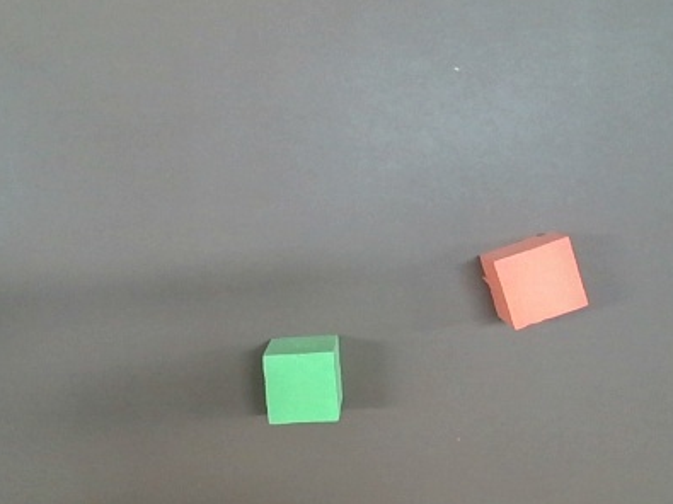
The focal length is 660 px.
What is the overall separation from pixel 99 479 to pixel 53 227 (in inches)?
9.47

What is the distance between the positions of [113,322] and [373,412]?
0.251 meters

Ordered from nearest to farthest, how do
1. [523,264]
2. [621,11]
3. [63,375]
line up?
[523,264] < [621,11] < [63,375]

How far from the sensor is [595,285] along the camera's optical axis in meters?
0.577

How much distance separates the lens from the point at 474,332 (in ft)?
1.918

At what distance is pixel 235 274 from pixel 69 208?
0.523ft

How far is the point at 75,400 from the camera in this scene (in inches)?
23.69

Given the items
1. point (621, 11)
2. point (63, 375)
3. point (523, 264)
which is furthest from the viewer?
point (63, 375)

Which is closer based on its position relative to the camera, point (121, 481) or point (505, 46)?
point (505, 46)

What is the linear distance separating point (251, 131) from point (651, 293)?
1.231 feet

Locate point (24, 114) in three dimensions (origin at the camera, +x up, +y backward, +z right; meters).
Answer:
(0.119, -0.576, -0.272)

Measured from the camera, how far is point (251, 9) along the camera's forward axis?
562 millimetres

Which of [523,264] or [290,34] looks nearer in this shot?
[523,264]

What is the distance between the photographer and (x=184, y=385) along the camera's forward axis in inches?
23.51

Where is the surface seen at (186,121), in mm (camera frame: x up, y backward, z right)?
(112, -573, -129)

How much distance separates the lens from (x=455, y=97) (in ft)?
1.853

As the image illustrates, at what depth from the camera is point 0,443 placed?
23.96 inches

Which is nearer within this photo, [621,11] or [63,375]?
[621,11]

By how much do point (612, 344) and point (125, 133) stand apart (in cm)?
46.6

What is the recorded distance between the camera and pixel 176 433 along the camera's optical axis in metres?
0.602

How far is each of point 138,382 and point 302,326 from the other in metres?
0.161

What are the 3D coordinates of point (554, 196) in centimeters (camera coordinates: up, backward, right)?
(4.7, -57.0, 18.7)

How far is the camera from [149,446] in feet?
1.982
